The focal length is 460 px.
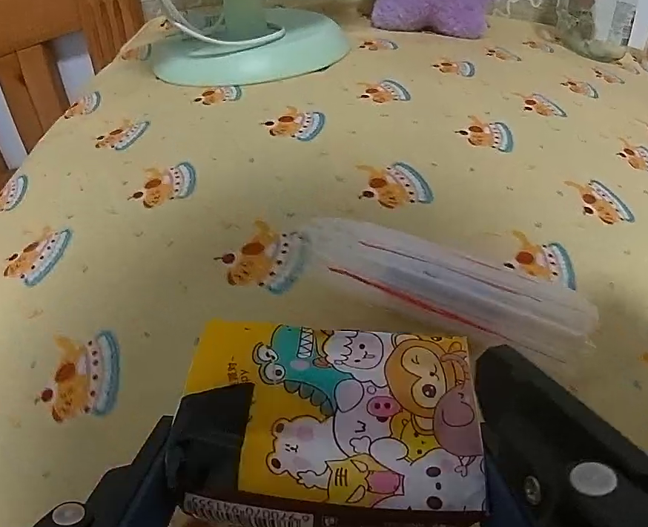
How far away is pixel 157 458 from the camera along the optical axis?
89mm

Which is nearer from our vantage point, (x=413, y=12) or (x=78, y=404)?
(x=78, y=404)

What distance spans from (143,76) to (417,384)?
14.25 inches

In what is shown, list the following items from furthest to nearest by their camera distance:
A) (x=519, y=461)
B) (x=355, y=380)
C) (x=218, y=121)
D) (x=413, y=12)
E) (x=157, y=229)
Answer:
(x=413, y=12), (x=218, y=121), (x=157, y=229), (x=355, y=380), (x=519, y=461)

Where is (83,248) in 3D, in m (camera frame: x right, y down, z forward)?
(-0.115, -0.009, 0.198)

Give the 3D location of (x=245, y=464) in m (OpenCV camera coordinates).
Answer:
(-0.017, 0.043, 0.092)

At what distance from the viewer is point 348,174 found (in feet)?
0.76

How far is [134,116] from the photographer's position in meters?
0.29

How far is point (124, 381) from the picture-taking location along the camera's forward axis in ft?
0.48

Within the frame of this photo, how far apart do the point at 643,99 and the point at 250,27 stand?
37.1 cm

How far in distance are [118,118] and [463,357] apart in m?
0.29

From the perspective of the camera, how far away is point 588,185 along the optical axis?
23.0cm

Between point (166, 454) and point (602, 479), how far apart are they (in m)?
0.09

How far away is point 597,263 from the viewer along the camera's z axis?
0.19 metres

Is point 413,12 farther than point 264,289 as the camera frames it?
Yes

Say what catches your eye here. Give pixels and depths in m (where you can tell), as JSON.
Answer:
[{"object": "glass jar", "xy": [599, 1]}, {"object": "yellow cartoon-print tissue pack", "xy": [362, 417], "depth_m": 0.100}]

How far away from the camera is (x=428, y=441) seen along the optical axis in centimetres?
9.7

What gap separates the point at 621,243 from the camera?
0.20 metres
